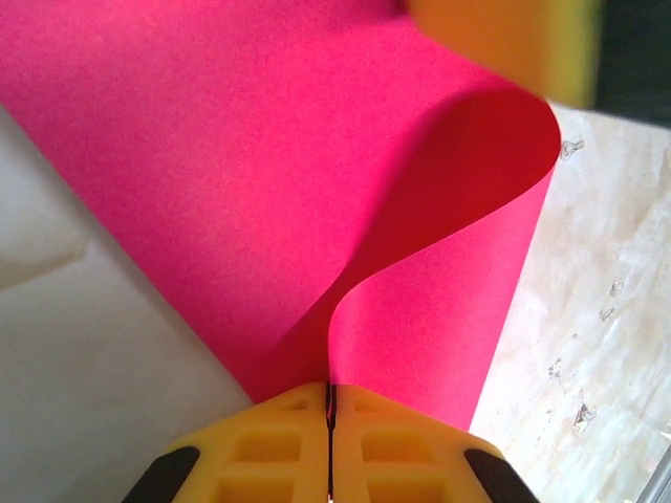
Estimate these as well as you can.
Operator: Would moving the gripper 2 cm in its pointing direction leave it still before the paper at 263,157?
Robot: No
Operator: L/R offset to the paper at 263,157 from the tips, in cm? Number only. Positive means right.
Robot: -1.3
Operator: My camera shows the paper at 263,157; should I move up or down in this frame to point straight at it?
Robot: up
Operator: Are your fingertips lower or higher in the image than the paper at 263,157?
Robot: Lower
